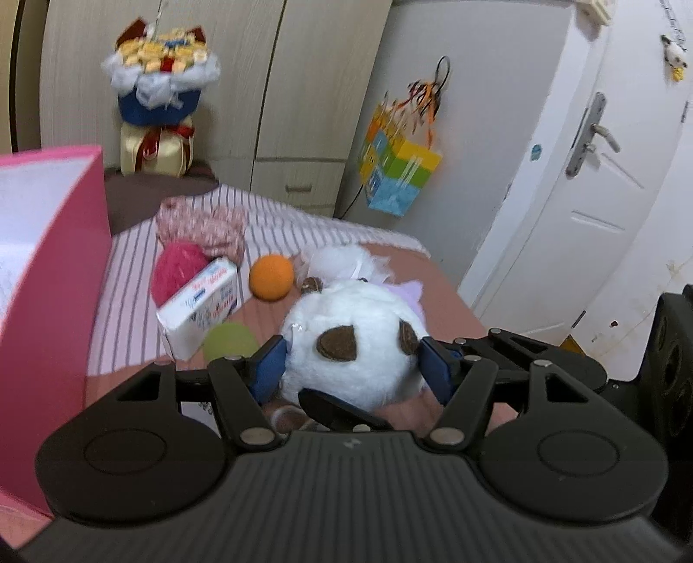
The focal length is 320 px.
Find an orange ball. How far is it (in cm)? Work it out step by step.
Pixel: (272, 277)
Edge pixels: (272, 253), (272, 302)
Apparent span = 302 - 253 = 49 px
True span ~ 4.3 cm
Distance from the camera = focal length * true span / apparent span = 320 * 4.3 / 49 = 28.1 cm
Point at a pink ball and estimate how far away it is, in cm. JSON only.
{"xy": [180, 269], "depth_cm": 22.7}
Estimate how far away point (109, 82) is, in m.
0.570
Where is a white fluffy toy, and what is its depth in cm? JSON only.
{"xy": [342, 262], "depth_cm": 28.6}
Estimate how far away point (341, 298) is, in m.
0.153
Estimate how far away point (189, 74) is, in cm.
50.3
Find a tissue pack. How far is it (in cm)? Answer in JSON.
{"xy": [202, 305], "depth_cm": 21.3}
